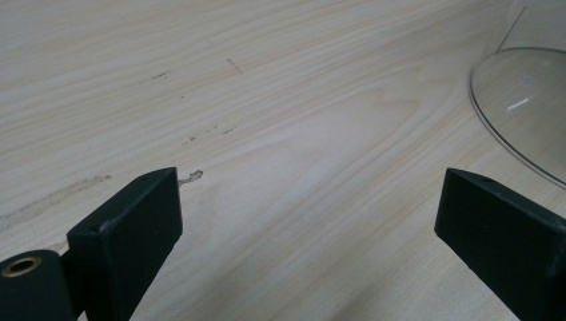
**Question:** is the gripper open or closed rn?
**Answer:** It's open, with a wide gap between the fingers.

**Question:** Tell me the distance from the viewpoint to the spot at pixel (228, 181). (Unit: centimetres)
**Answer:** 14.5 cm

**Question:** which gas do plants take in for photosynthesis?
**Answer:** Plants take in carbon dioxide.

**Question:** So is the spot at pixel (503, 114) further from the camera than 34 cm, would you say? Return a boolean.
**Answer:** False

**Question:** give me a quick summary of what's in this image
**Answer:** A wrist-camera view of a pale wood-grain surface with some dark marks and scuffs, two black gripper fingers at the bottom, and part of a clear round object at the right edge.

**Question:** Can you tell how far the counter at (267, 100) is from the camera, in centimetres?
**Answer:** 17.8 cm

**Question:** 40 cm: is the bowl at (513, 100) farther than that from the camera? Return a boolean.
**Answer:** False

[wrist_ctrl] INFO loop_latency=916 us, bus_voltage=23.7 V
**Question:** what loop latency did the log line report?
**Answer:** The loop latency was 916 us.

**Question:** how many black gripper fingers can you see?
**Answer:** There are two.

